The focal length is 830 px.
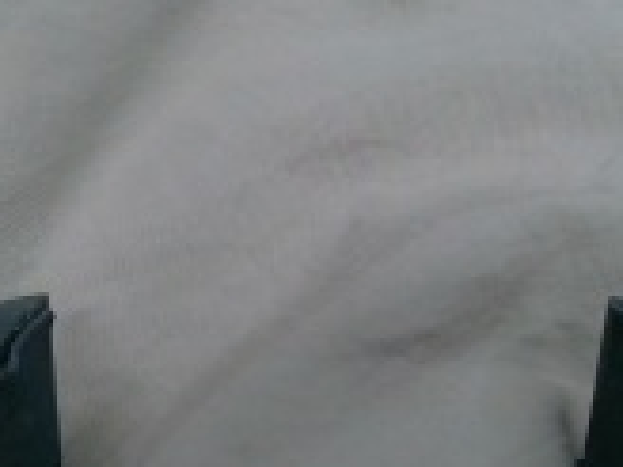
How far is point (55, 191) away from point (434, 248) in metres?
0.053

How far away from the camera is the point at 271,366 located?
0.326ft

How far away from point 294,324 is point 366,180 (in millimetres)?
28

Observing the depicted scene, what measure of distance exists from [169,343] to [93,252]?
18 mm

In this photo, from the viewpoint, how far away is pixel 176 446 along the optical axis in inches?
3.65

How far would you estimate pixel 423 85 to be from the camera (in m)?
0.136

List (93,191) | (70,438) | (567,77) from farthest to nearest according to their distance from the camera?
(567,77)
(93,191)
(70,438)

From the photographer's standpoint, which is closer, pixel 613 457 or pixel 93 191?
pixel 613 457

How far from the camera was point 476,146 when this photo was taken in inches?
5.08

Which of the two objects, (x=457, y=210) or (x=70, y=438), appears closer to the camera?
(x=70, y=438)

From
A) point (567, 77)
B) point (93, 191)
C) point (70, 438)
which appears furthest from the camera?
point (567, 77)

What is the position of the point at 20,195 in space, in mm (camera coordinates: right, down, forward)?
(-41, -5, 113)

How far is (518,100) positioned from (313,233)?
0.045 m

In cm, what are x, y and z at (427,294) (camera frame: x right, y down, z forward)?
(1.5, 0.8, 10.8)

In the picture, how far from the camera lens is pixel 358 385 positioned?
10.1cm

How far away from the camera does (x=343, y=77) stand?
0.134 meters

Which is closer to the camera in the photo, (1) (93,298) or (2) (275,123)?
(1) (93,298)

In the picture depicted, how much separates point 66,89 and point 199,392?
56mm

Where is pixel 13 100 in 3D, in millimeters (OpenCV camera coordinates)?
(-45, -20, 122)

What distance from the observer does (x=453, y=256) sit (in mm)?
111

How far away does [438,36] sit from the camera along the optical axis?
5.73 inches

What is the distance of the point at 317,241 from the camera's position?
4.44 inches
